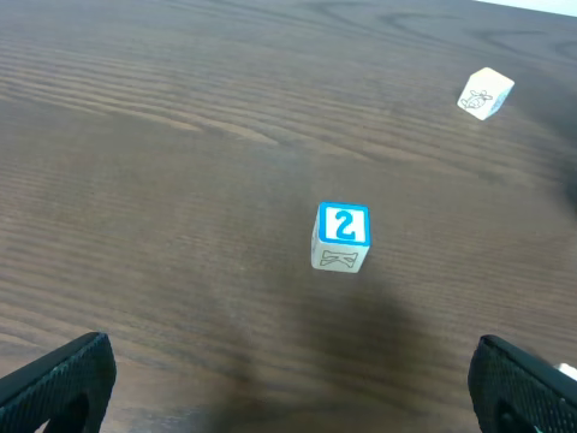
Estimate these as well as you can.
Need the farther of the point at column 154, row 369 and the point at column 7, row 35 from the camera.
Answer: the point at column 7, row 35
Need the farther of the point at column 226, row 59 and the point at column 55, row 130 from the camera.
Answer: the point at column 226, row 59
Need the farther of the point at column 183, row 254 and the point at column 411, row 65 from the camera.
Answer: the point at column 411, row 65
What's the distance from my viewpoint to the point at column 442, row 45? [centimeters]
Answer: 43.1 cm
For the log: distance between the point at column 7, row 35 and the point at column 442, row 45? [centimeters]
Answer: 44.4 cm
